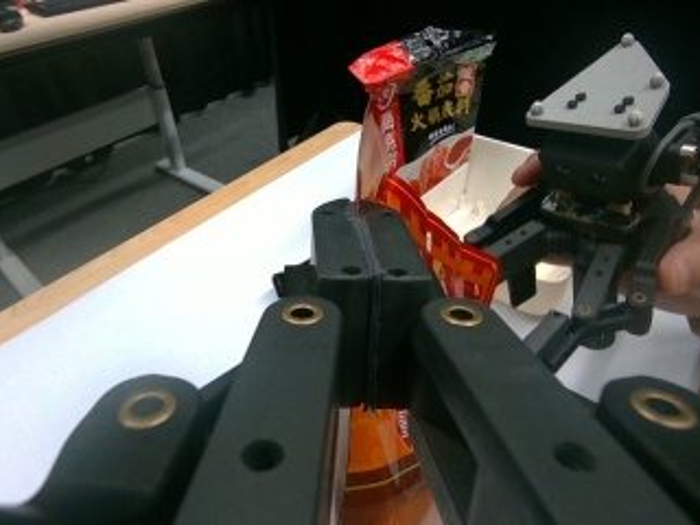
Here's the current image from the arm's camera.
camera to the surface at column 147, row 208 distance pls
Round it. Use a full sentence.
In camera coordinates, the surface at column 147, row 208 has a depth of 183cm.

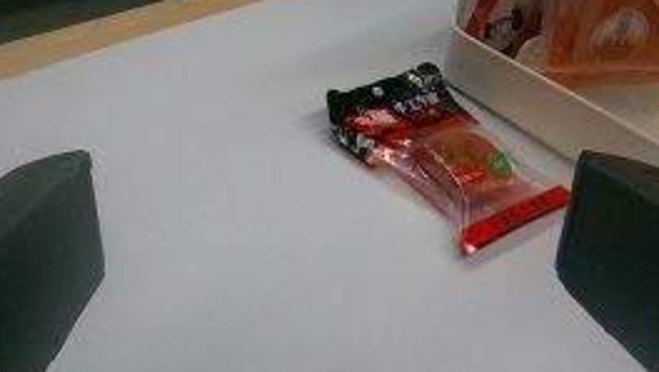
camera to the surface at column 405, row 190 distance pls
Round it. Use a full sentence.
In camera coordinates, the surface at column 405, row 190 has a depth of 36cm.

